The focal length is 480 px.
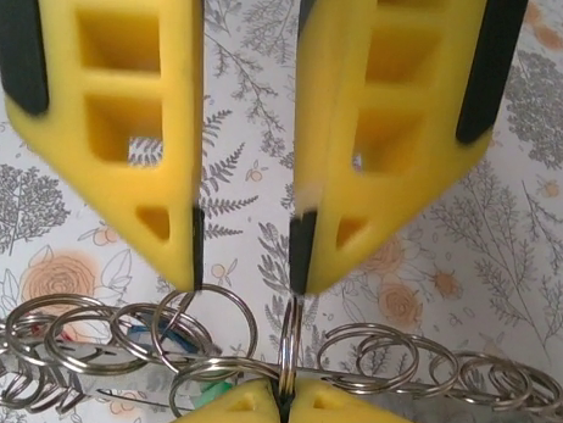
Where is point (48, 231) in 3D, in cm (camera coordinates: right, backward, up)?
(-13.8, -27.8, -1.2)

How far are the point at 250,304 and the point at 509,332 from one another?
0.171m

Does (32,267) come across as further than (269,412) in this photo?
Yes

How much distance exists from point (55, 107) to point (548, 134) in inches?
16.71

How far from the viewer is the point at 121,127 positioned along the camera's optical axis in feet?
0.257

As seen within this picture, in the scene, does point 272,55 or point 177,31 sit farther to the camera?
point 272,55

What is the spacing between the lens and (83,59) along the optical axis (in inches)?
2.60

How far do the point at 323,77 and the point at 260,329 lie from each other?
0.705 feet

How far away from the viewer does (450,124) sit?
73 millimetres

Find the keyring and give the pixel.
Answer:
[371, 368]

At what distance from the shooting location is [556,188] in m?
0.374

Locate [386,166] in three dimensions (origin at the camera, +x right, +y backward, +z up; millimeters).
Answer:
(18, -84, 8)

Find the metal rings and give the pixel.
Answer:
[78, 340]

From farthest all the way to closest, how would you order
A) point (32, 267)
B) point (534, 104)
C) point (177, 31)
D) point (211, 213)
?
point (534, 104), point (211, 213), point (32, 267), point (177, 31)

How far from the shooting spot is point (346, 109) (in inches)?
2.78

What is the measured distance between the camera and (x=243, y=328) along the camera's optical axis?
0.274 meters

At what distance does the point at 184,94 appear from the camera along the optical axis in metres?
0.067

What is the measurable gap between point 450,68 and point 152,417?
23.4 cm

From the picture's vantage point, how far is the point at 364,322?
0.954ft
